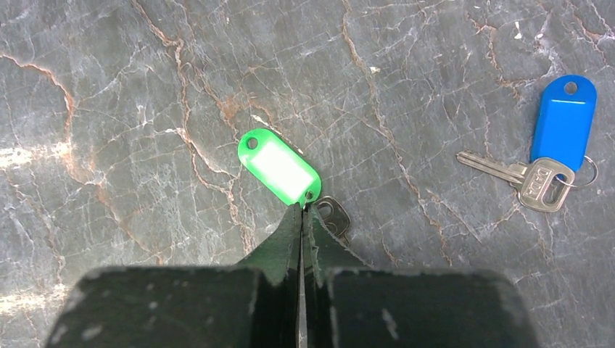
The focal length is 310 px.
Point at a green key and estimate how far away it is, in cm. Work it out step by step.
Position in the image: (267, 157)
Opposite edges: (244, 136), (314, 200)
Span in the image = sqrt((314 - 244)^2 + (200 - 136)^2) = 95 px
True span ≈ 4.8 cm
Depth = focal length * true span / span in the image = 310 * 4.8 / 95 = 15.7 cm
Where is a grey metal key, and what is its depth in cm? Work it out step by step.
Position in the image: (528, 177)
Opposite edges: (464, 150), (566, 194)
Span in the image = sqrt((566 - 464)^2 + (194 - 150)^2) = 111 px
True span ≈ 5.1 cm
Depth = focal length * true span / span in the image = 310 * 5.1 / 111 = 14.2 cm
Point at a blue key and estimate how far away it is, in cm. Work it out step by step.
Position in the image: (568, 96)
Opposite edges: (556, 160), (574, 75)
Span in the image = sqrt((574 - 556)^2 + (160 - 75)^2) = 87 px
True span ≈ 3.9 cm
Depth = focal length * true span / span in the image = 310 * 3.9 / 87 = 13.9 cm
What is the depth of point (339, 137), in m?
0.158
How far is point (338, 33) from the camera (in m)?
0.162
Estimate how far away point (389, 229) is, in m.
0.154
